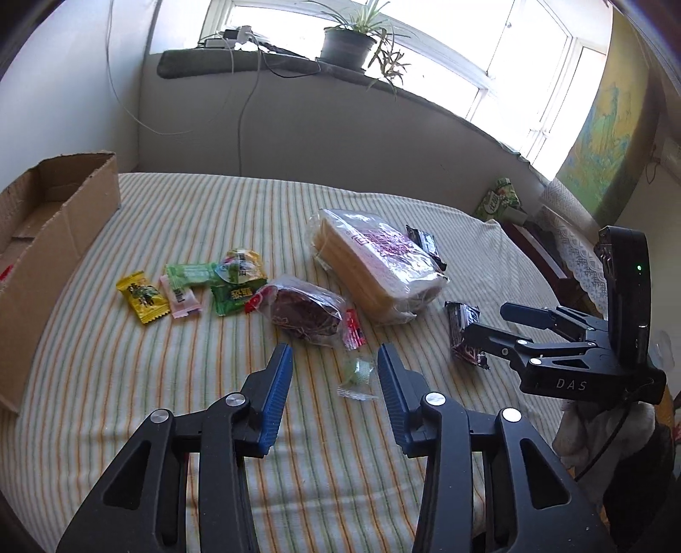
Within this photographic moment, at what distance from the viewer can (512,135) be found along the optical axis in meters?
1.42

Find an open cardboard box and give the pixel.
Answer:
(55, 238)

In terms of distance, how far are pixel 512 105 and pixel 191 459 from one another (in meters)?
2.22

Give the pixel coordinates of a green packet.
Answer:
(498,198)

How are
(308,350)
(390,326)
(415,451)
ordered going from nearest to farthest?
(415,451)
(308,350)
(390,326)

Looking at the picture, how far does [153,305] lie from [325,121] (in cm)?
59.6

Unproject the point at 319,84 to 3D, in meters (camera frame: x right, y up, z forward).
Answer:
(-0.038, 0.470, 0.491)

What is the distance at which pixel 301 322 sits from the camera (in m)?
0.16

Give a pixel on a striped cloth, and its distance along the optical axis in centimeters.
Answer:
[213, 213], 24.2 centimeters

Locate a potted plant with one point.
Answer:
[349, 45]

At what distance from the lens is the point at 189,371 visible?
0.13m

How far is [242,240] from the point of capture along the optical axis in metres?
0.23

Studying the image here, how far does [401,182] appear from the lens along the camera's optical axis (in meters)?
0.75

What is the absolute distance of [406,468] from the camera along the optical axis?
126mm

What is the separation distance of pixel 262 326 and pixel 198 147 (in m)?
0.59

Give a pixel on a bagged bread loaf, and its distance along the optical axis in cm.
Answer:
(375,264), 18.8 cm

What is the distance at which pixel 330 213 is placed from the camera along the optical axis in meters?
0.21

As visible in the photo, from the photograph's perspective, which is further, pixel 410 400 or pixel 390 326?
pixel 390 326

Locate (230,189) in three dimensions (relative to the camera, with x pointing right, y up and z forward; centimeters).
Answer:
(-12.4, 11.2, 28.0)

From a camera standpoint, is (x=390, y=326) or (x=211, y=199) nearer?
(x=390, y=326)

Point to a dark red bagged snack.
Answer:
(304, 311)

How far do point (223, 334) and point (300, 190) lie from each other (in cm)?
22.7

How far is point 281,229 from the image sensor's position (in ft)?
0.84
